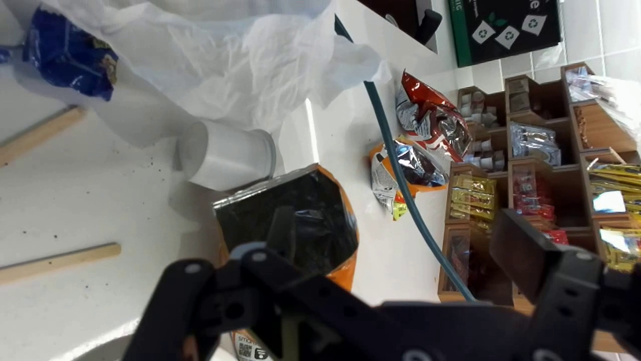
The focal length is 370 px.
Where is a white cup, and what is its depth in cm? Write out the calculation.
Position in the image: (227, 155)
Edge pixels: (177, 150), (275, 167)
Apparent size = sqrt((275 - 177)**2 + (167 - 150)**2) = 99 px
Real size ~ 6.0 cm
Depth = focal length * real size / apparent size = 370 * 6.0 / 99 = 22.4 cm
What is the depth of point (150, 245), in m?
0.206
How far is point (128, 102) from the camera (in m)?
0.203
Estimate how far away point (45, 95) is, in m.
0.169
